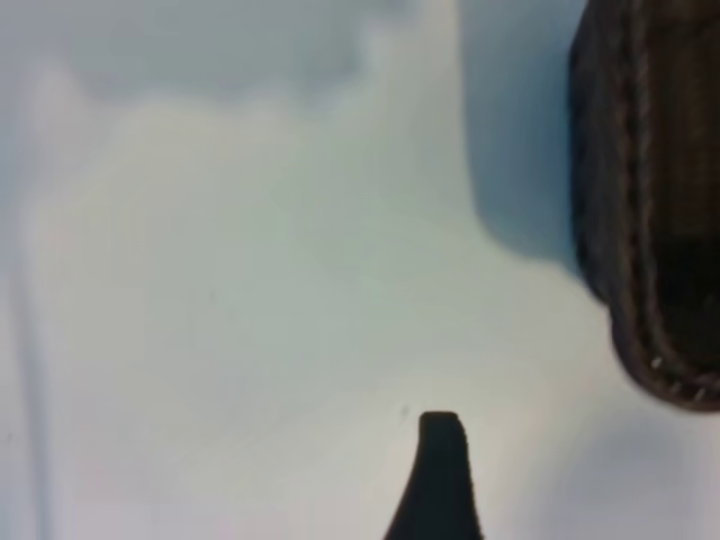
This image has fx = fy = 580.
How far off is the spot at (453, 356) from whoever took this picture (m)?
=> Approximately 0.328 m.
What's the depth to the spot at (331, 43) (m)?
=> Its depth is about 0.313 m.
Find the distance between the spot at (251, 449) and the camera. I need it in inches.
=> I'd estimate 12.9 in.
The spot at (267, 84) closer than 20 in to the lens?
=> Yes.
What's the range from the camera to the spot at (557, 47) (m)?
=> About 0.320 m.
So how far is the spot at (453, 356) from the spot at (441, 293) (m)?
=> Just about 0.037 m.
